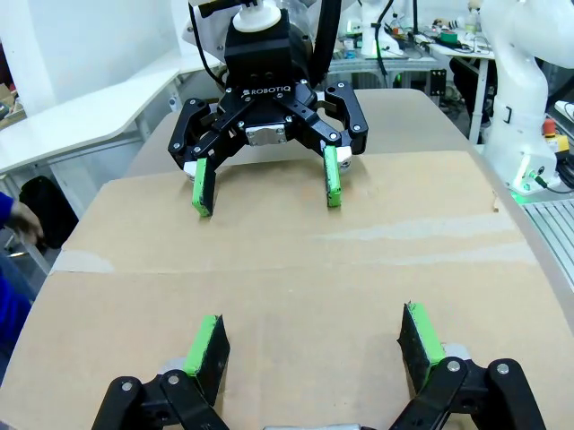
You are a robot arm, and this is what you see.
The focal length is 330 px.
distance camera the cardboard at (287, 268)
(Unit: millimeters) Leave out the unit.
186
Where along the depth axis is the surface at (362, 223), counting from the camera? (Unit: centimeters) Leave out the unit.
21
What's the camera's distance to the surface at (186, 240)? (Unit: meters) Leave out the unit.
0.22
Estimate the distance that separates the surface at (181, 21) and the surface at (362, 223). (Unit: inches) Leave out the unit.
76
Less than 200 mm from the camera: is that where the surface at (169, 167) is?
no
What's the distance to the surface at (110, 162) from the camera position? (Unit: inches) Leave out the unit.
64
